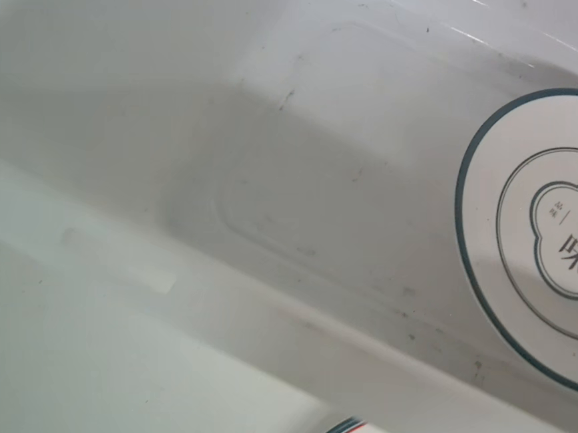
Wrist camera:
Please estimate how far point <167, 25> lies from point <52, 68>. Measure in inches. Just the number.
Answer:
2.9
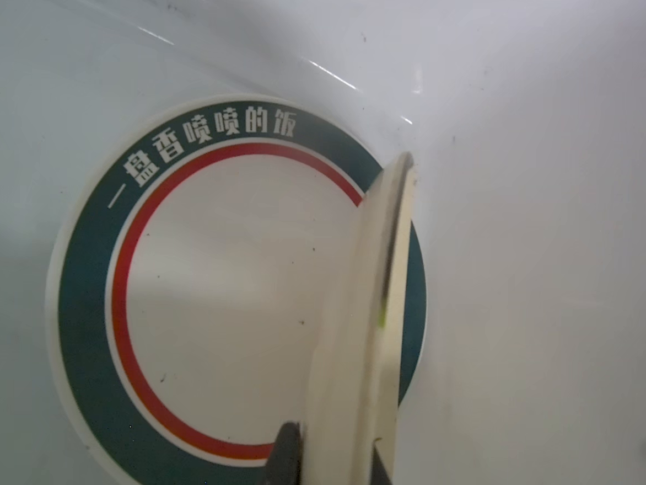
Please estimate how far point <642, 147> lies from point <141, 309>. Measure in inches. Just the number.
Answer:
8.5
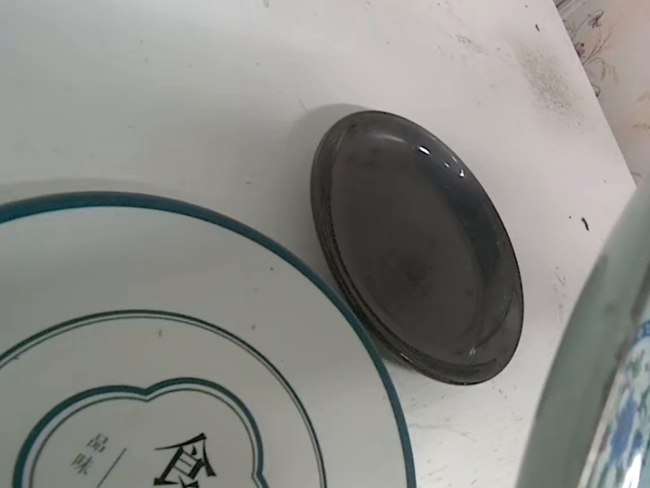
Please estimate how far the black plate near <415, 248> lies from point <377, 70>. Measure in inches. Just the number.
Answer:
4.8
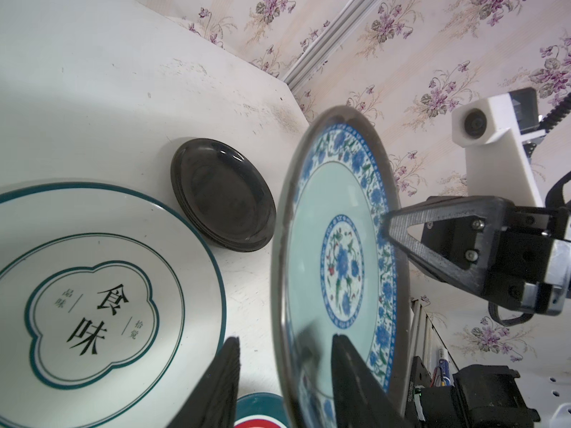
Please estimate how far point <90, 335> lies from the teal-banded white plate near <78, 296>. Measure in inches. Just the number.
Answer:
1.0
